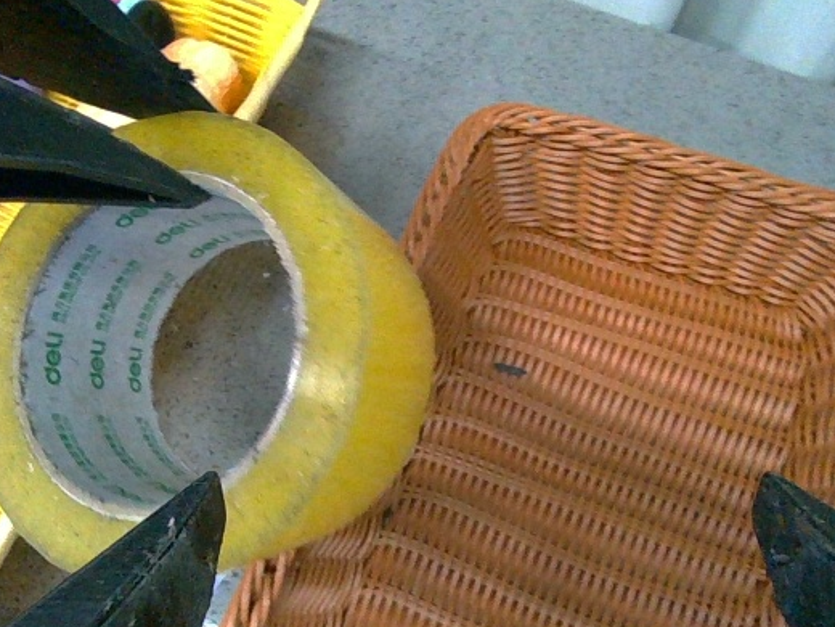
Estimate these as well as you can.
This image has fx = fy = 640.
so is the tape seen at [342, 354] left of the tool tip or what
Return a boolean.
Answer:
true
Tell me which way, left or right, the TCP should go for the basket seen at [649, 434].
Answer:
right
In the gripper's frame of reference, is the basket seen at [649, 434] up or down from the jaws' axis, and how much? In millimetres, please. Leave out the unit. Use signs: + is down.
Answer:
119
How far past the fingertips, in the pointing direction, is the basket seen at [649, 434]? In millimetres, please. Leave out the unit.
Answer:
166
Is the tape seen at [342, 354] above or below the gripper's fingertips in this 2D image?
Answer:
above
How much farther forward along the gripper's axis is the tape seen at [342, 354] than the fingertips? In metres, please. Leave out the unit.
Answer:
0.04
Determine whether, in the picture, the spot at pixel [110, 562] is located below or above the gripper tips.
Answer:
below
